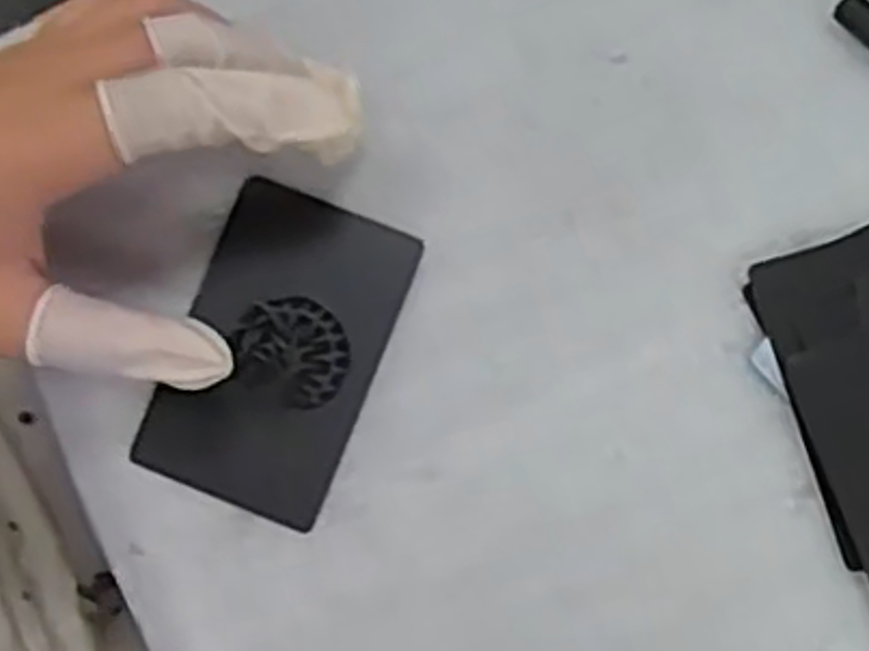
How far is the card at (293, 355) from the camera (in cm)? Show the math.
Edges: (337, 206), (217, 498)
True span ≈ 8.5 cm
Apparent span = sqrt((337 - 217)^2 + (498 - 206)^2) = 316 px
Focal length ≈ 1240 px
Depth = focal length * true span / apparent span = 1240 * 8.5 / 316 = 33.4 cm
